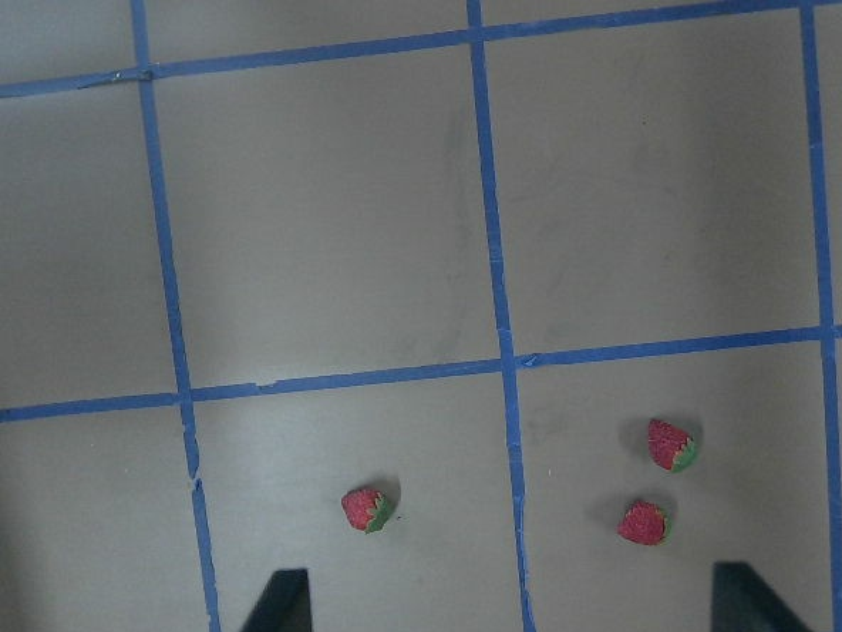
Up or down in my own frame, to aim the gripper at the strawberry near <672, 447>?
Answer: Shift down.
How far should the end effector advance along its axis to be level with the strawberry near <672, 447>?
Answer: Around 30.3cm forward.
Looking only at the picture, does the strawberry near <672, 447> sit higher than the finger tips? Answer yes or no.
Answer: Yes.
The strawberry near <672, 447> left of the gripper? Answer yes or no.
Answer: no
